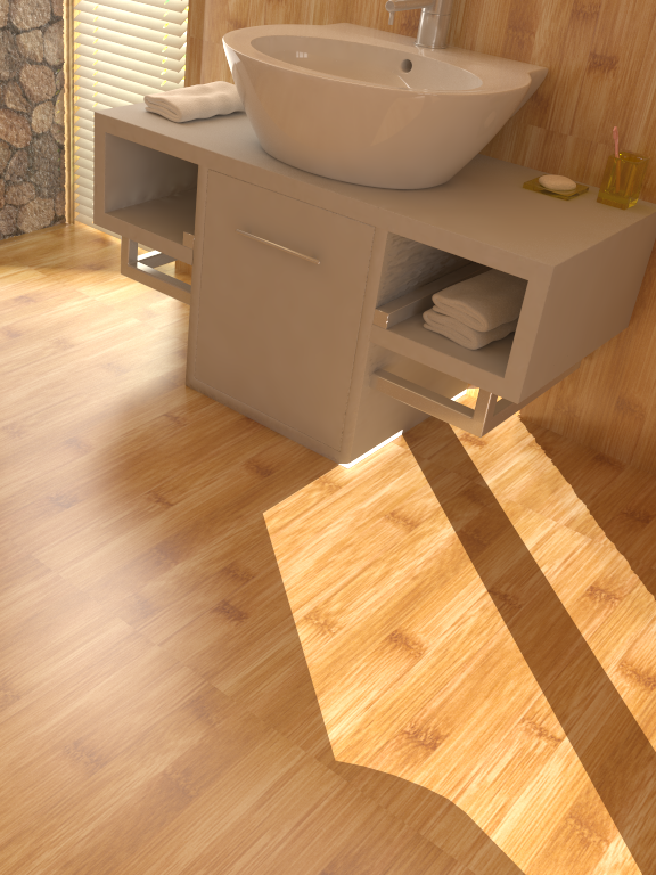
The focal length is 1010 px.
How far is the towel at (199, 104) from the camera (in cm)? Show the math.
Endpoints: (147, 110), (239, 94)
True span: about 21.6 cm
Span in pixels = sqrt((239 - 147)^2 + (110 - 94)^2) = 93 px
Distance = focal length * true span / span in pixels = 1010 * 21.6 / 93 = 234.6 cm
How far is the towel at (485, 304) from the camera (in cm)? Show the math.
Endpoints: (445, 314), (526, 281)
True span: about 17.2 cm
Span in pixels = sqrt((526 - 445)^2 + (314 - 281)^2) = 87 px
Distance = focal length * true span / span in pixels = 1010 * 17.2 / 87 = 199.7 cm
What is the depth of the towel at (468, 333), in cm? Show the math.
Endpoints: (422, 316), (515, 329)
True span: about 18.6 cm
Span in pixels = sqrt((515 - 422)^2 + (329 - 316)^2) = 94 px
Distance = focal length * true span / span in pixels = 1010 * 18.6 / 94 = 199.9 cm
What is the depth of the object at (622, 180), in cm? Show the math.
Endpoints: (630, 152), (615, 207)
True span: about 11.2 cm
Span in pixels = sqrt((630 - 615)^2 + (207 - 152)^2) = 57 px
Distance = focal length * true span / span in pixels = 1010 * 11.2 / 57 = 198.5 cm
